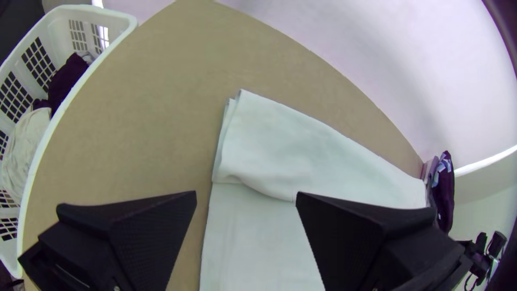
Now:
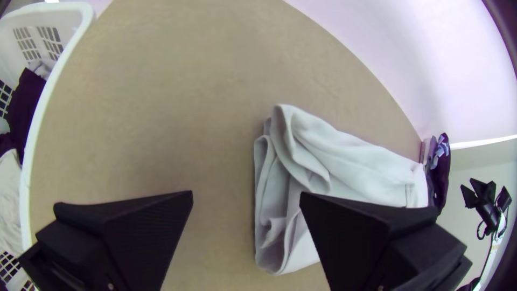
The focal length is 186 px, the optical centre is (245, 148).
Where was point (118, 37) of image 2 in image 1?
[152, 38]
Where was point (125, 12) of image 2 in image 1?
[158, 25]
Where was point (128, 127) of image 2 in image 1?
[147, 84]
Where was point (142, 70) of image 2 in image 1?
[163, 57]
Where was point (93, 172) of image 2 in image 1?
[117, 104]
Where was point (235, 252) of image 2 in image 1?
[196, 182]
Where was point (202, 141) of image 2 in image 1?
[190, 99]
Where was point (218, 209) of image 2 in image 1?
[190, 143]
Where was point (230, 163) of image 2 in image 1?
[206, 115]
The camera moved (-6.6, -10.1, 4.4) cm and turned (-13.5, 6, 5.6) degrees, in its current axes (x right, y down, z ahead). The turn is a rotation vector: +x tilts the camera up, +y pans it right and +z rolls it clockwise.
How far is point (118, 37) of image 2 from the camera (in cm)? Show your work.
Same point in image 1: (152, 38)
Lens distortion: too large to triangulate
Estimated depth ≈ 12.8 cm
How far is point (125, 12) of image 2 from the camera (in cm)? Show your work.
Same point in image 1: (158, 25)
Lens distortion: too large to triangulate
Estimated depth ≈ 13.0 cm
